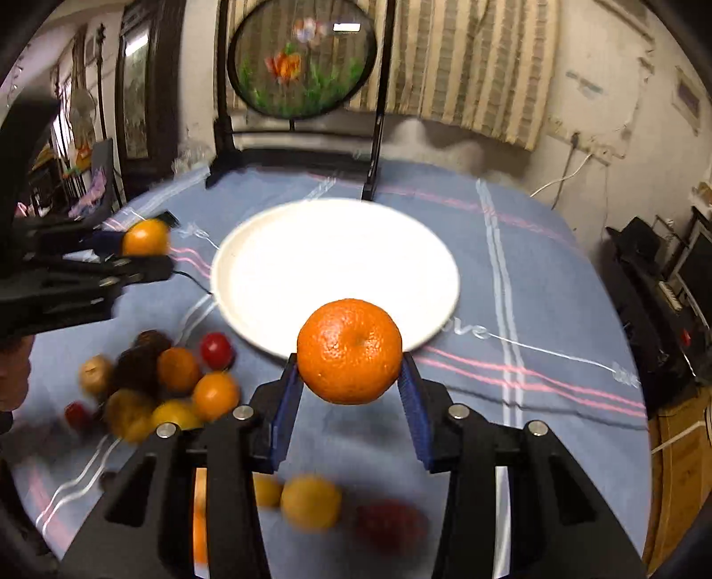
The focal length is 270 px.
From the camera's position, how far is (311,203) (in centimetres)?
36.2

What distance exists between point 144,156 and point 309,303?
1686 mm

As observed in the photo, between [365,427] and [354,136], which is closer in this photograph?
[365,427]

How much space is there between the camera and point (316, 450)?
0.17 m

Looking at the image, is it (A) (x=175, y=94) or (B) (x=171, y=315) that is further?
(A) (x=175, y=94)

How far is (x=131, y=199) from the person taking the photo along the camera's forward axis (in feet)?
4.51

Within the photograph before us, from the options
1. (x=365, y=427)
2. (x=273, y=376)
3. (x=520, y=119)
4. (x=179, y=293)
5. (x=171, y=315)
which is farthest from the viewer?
(x=520, y=119)

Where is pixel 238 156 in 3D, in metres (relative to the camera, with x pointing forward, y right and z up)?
(0.514, -0.251, 0.295)

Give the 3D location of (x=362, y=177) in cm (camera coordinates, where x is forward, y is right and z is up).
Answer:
(54.6, 2.2, 24.0)

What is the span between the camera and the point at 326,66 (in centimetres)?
36.5

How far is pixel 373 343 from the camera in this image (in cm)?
10.4

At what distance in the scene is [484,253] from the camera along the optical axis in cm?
34.3

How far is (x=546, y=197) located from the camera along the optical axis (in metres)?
0.86

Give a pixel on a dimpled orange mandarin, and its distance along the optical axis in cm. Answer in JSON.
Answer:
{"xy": [349, 351], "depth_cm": 10.0}

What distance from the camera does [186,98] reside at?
3.494 feet

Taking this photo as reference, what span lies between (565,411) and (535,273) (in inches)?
8.06

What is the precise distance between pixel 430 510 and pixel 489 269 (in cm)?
28.3

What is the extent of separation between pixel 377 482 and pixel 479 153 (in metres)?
1.12
